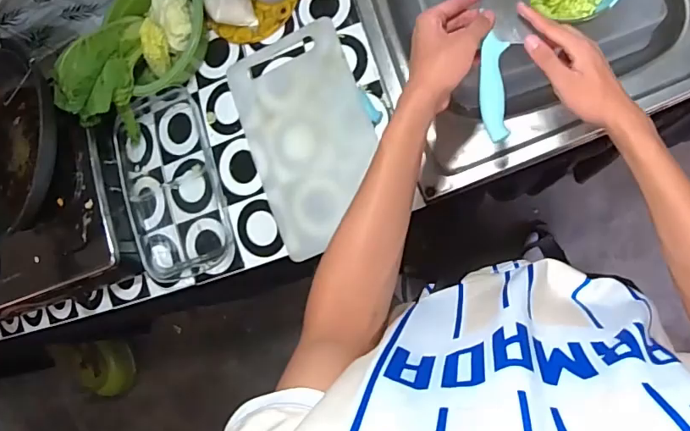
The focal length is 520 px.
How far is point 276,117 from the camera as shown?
2.634 feet

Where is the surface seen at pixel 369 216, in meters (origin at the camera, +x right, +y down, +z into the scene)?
(0.022, 0.001, 0.489)

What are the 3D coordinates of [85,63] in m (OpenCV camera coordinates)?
(-0.400, -0.191, 0.688)

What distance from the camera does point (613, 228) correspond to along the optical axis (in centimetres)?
150.7

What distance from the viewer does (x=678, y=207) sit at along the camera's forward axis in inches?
16.69

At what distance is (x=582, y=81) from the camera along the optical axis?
0.467 m

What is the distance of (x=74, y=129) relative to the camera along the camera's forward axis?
778 mm

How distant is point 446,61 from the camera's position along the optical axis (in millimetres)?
504

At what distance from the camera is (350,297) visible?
1.542 feet

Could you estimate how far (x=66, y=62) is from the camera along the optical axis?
26.85 inches

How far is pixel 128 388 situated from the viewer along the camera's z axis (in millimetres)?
1702

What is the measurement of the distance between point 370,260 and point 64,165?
57.4cm

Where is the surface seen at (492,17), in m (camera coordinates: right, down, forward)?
(0.159, -0.217, 0.527)
